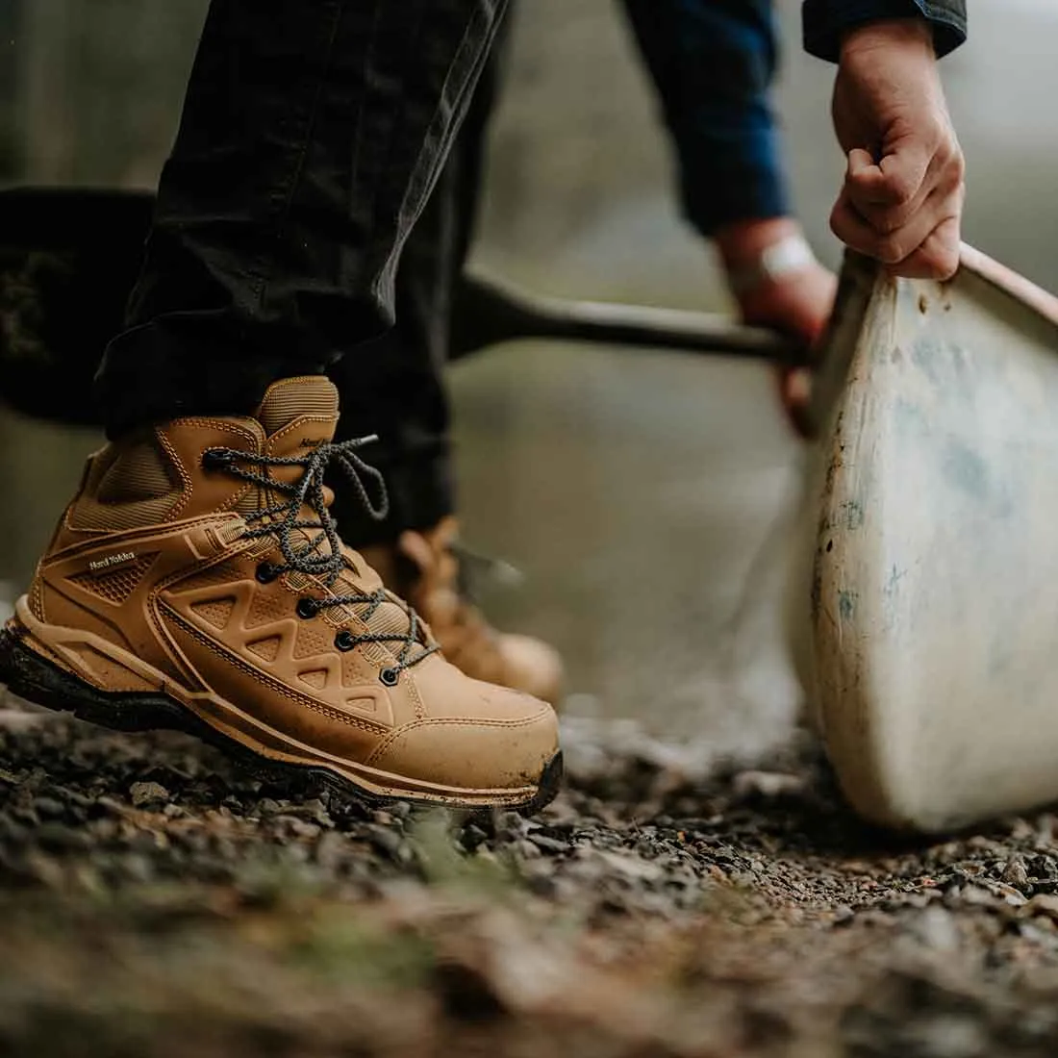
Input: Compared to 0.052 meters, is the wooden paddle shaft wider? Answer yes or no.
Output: no
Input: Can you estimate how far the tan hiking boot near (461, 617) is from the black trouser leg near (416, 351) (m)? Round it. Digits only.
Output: 0.18
